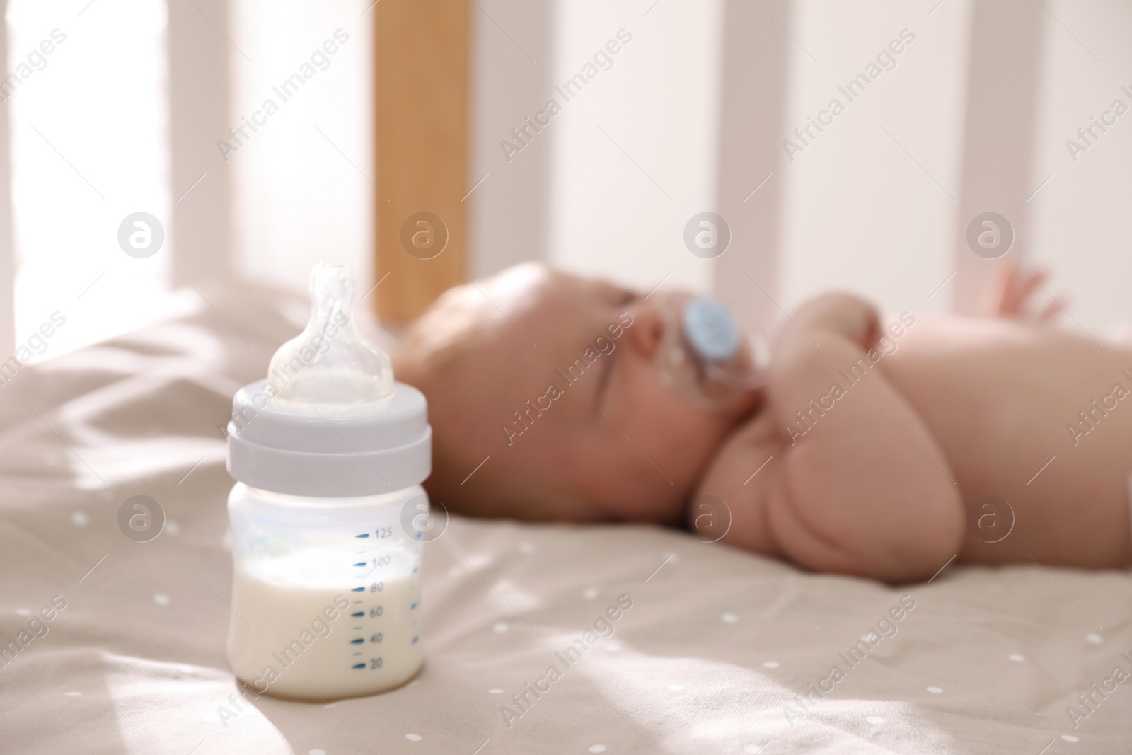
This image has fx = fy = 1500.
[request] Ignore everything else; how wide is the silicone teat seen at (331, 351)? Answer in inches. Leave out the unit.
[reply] 1.6
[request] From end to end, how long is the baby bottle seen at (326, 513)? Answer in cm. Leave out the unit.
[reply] 12.7
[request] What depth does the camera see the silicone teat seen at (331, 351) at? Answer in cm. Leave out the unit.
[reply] 44.5
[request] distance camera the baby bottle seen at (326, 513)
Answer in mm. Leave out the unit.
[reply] 440
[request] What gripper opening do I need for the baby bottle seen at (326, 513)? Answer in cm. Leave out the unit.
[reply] 5.8
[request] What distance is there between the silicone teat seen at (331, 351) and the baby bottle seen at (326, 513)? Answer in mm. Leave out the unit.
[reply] 48
